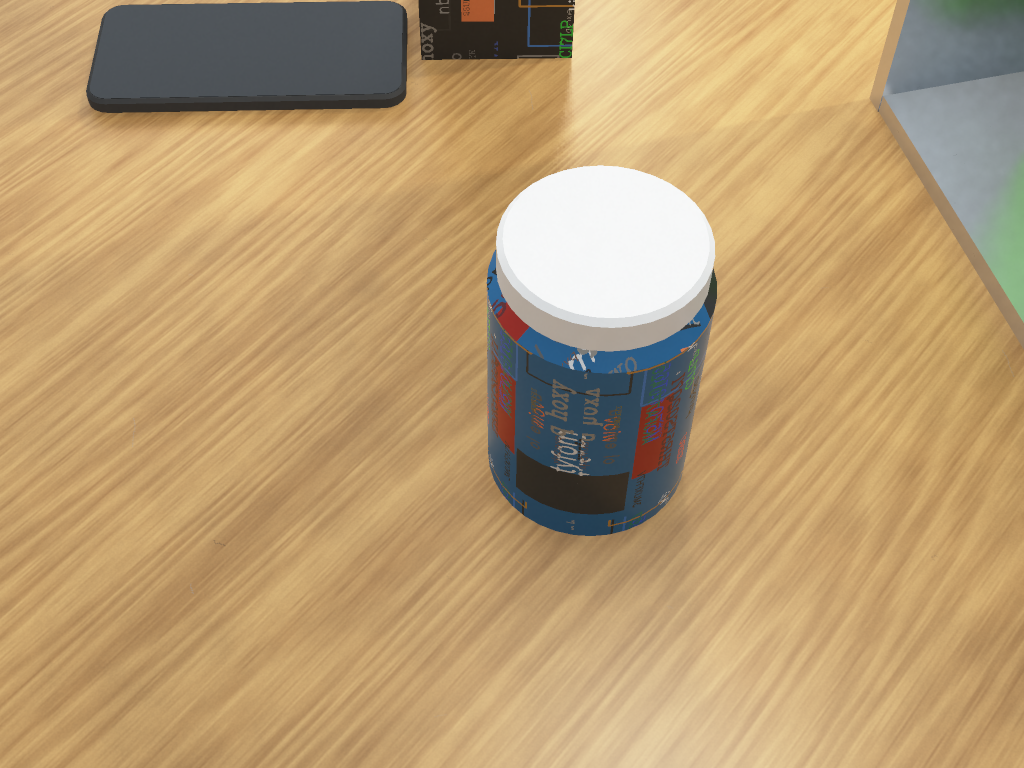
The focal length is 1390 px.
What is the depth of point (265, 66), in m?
0.635
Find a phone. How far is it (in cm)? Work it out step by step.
Pixel: (250, 57)
Edges: (93, 59), (406, 54)
Apparent span = sqrt((406 - 93)**2 + (59 - 54)**2) = 313 px
Physical span ~ 14.3 cm
Depth = focal length * physical span / apparent span = 1390 * 14.3 / 313 = 63.5 cm
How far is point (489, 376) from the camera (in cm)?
46.3
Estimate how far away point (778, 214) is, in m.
0.593
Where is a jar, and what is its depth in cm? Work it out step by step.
Pixel: (596, 346)
Edges: (487, 351), (706, 351)
Apparent span = 706 - 487 = 219 px
Physical span ~ 6.9 cm
Depth = focal length * physical span / apparent span = 1390 * 6.9 / 219 = 43.8 cm
